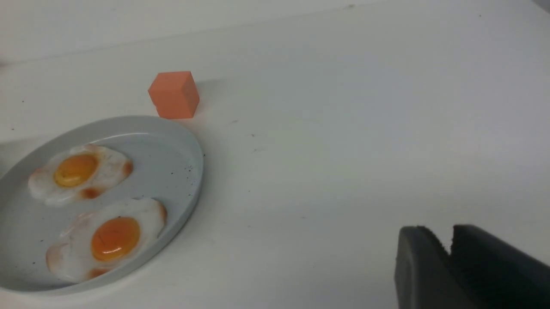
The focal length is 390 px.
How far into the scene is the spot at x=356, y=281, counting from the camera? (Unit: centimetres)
25.1
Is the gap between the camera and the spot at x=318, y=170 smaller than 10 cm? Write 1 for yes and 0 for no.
0
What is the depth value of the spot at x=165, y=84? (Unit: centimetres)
38.9
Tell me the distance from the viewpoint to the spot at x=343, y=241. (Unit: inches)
10.8
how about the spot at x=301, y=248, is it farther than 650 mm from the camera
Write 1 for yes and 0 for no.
0
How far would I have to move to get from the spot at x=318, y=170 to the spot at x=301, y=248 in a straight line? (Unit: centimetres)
7.7
